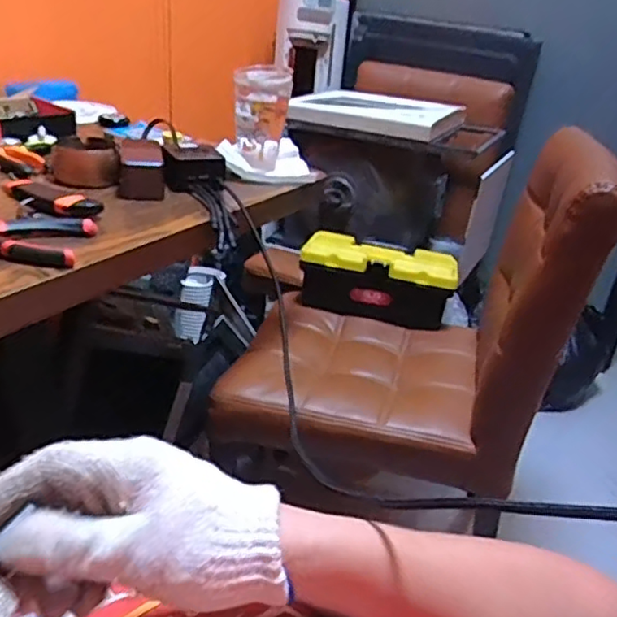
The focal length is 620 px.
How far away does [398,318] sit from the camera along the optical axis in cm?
116.9

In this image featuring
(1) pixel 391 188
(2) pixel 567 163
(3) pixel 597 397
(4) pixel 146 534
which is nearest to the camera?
(4) pixel 146 534

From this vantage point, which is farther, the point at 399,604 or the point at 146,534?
the point at 399,604

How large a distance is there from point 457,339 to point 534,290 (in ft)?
1.14

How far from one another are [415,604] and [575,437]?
1619 millimetres

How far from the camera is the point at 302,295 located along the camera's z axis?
3.905 ft

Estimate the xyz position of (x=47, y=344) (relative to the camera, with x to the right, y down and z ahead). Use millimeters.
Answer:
(-449, 62, 1085)

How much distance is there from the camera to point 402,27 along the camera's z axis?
166.3 centimetres

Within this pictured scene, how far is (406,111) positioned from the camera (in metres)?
1.26

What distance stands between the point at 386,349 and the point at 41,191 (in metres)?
0.62

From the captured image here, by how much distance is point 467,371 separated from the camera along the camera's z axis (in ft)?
3.48

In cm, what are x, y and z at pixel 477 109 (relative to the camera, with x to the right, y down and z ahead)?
(38.0, -44.7, 140.3)

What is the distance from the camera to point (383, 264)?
44.29 inches

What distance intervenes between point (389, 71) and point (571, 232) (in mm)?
899

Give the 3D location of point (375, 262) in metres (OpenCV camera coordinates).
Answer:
(0.121, -0.082, 1.126)

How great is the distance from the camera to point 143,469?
0.31 metres

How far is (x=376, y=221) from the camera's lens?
1366 millimetres

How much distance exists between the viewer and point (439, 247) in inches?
57.44

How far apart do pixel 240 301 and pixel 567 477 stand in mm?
1048

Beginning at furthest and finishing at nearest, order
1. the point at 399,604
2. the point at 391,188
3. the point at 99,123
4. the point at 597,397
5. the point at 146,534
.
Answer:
the point at 597,397, the point at 391,188, the point at 99,123, the point at 399,604, the point at 146,534

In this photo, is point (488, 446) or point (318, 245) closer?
point (488, 446)

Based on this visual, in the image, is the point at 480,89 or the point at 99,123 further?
the point at 480,89

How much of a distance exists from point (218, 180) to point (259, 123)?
0.12m
